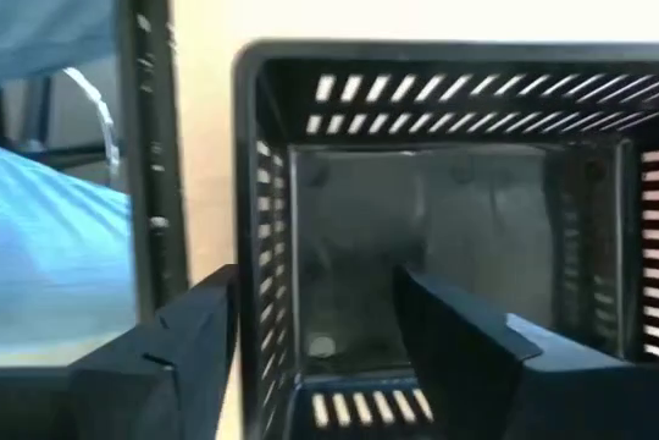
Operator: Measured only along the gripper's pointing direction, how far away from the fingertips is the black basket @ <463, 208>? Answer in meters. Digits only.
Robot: 0.044
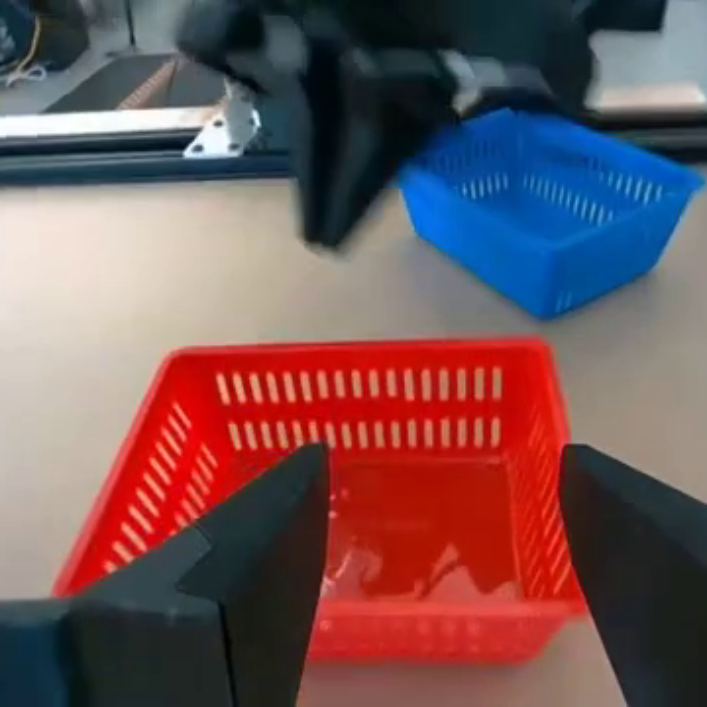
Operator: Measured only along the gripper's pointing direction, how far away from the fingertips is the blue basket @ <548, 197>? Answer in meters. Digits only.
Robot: 0.340
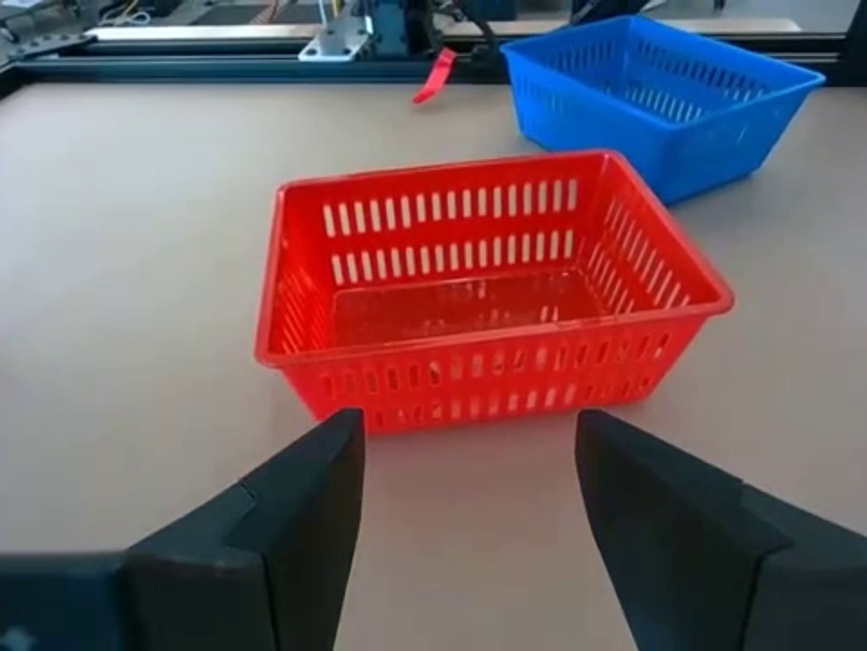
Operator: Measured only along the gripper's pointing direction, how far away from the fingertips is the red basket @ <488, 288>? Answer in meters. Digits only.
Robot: 0.177
